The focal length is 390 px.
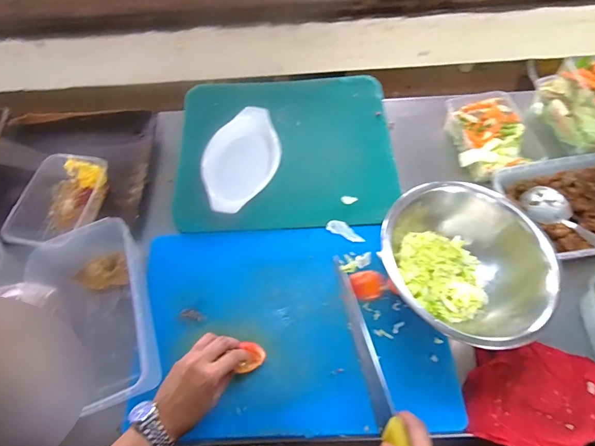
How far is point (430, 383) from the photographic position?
1.740ft

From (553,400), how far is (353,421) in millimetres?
265

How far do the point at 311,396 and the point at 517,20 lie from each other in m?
0.49

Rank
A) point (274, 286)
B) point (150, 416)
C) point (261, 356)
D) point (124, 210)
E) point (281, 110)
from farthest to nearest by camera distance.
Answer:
1. point (281, 110)
2. point (124, 210)
3. point (274, 286)
4. point (261, 356)
5. point (150, 416)

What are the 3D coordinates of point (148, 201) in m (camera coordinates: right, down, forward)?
(-0.266, -0.039, 0.679)

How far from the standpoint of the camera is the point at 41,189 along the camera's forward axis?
2.157ft

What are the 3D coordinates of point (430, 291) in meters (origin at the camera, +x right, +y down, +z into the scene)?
(0.190, 0.099, 0.564)

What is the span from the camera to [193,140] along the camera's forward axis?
0.69 metres

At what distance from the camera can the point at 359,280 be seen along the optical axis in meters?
0.59

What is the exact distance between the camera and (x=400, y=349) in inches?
21.55

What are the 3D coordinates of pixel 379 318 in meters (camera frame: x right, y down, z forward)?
(0.119, 0.138, 0.567)

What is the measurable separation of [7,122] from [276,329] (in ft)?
2.27

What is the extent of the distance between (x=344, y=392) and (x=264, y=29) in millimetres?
485

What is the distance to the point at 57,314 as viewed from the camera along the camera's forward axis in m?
0.56

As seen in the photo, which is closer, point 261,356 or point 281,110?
point 261,356

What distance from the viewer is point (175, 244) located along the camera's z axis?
0.60 m

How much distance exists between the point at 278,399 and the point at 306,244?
9.10 inches

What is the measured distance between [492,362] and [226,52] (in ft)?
1.82

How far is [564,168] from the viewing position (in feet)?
2.09

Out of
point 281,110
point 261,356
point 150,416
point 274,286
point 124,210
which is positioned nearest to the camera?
point 150,416

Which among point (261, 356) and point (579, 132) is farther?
point (579, 132)

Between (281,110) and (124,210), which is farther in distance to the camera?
(281,110)

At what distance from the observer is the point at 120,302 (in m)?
0.57
